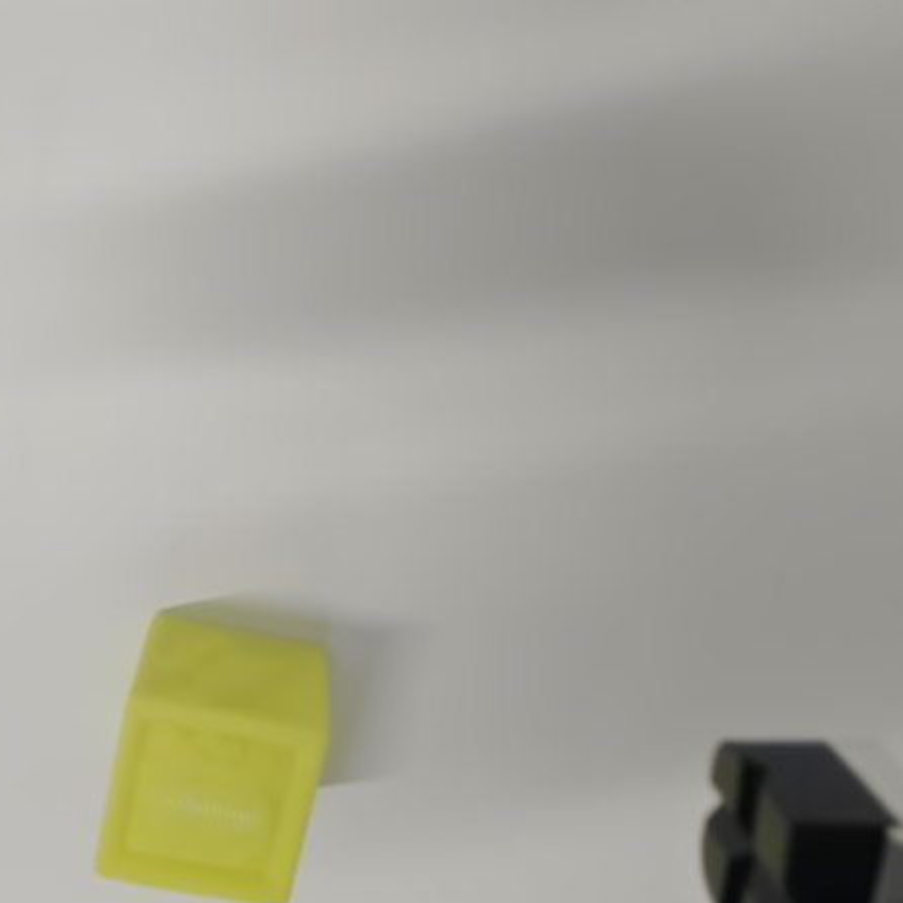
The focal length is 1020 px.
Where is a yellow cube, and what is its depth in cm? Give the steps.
Pixel: (225, 733)
Edge pixels: (192, 891), (247, 630)
Span in pixels = √((247 - 192)² + (891 - 630)²) = 267 px
Physical span ≈ 7.5 cm
Distance from the camera = focal length × physical span / span in pixels = 1020 × 7.5 / 267 = 28.7 cm
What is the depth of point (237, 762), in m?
0.27
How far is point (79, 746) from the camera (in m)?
0.33
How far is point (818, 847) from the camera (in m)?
0.09
